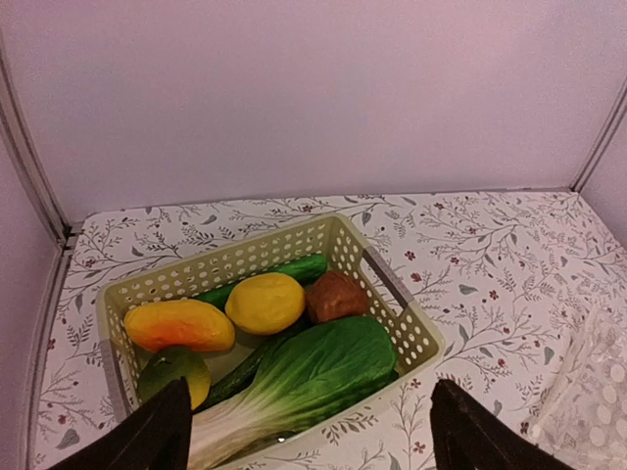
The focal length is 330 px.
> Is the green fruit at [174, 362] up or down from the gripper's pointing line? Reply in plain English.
In the gripper's own frame, the vertical direction toward the green fruit at [174, 362] is down.
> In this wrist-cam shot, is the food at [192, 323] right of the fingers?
No
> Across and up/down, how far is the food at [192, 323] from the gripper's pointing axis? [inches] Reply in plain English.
The alignment correction needed for the food at [192, 323] in the gripper's own frame is 4.7 inches left and 5.1 inches down.
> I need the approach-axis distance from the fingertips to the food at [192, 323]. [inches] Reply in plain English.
Projected onto the approach axis, the distance from the fingertips to the food at [192, 323] comes to 7.0 inches.
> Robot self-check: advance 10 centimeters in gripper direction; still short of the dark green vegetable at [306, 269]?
Yes
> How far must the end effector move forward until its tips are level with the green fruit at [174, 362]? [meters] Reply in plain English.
Depth-wise, along the approach, the green fruit at [174, 362] lies in front of the fingers by 0.131 meters.
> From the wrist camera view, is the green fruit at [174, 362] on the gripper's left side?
Yes
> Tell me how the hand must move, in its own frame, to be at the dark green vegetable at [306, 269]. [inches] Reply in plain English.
In the gripper frame, the offset from the fingertips to the dark green vegetable at [306, 269] is 0.3 inches left, 5.0 inches down and 11.0 inches forward.
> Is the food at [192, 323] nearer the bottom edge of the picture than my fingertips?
No.
